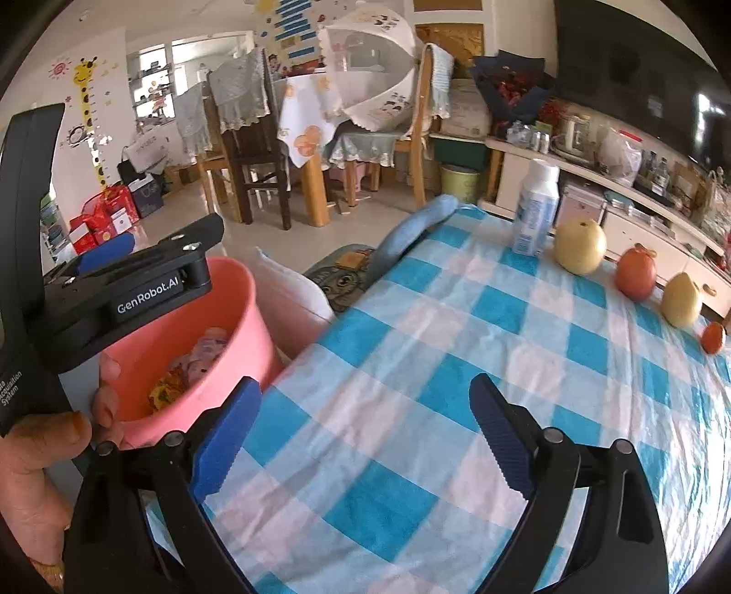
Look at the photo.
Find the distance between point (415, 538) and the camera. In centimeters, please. 13.0 centimeters.
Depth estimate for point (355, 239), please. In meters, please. 1.292 meters.
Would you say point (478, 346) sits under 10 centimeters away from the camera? Nope.
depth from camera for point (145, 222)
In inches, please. 78.9 inches.
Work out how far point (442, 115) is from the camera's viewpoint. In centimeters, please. 114.8 centimeters.
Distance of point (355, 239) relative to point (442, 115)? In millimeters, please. 789 millimeters.
